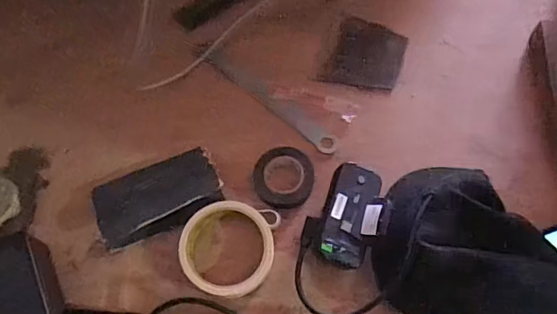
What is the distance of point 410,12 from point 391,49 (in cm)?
7.0

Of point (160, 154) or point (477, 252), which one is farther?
point (160, 154)

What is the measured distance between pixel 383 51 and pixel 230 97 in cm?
19.7

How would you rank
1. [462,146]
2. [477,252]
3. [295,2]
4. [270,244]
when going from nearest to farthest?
1. [477,252]
2. [270,244]
3. [462,146]
4. [295,2]

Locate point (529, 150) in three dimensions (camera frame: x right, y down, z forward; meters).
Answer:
(0.283, -0.008, 0.555)

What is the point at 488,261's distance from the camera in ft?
1.45

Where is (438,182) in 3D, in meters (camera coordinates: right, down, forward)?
(0.154, 0.024, 0.473)

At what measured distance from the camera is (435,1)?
0.65 metres

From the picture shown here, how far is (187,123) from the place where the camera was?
22.50 inches

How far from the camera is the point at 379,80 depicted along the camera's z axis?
59.0cm

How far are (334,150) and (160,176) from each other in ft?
0.64

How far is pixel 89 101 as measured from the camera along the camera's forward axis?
1.927 ft

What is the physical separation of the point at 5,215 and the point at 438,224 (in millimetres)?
440

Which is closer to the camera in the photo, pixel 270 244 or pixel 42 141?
pixel 270 244

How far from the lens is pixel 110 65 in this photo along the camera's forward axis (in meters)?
0.60

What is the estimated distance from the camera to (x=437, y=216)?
45.6 centimetres

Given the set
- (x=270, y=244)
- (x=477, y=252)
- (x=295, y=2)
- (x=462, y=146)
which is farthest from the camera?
(x=295, y=2)

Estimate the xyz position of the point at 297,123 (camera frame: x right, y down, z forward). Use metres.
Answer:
(0.022, -0.039, 0.573)

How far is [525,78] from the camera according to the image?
0.59 meters

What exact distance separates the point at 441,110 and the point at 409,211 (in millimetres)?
158

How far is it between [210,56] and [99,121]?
0.500ft

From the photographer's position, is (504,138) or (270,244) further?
(504,138)

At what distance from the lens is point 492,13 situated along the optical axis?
25.18 inches
